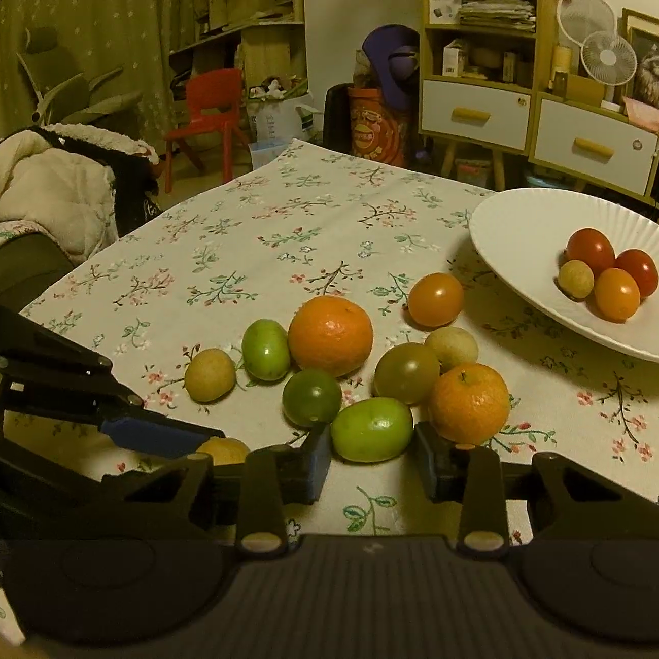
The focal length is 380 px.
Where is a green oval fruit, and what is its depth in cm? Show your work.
Pixel: (373, 429)
Edges: (368, 398), (377, 462)
Span in the image = sqrt((377 - 368)^2 + (462 - 398)^2) = 65 px
True span ≈ 2.6 cm
Distance from the camera = focal length * true span / span in the image = 380 * 2.6 / 65 = 15.2 cm
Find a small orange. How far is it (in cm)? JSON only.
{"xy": [469, 404], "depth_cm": 14.8}
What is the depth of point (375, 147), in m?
1.292
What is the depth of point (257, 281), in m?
0.255
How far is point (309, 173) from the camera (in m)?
0.417
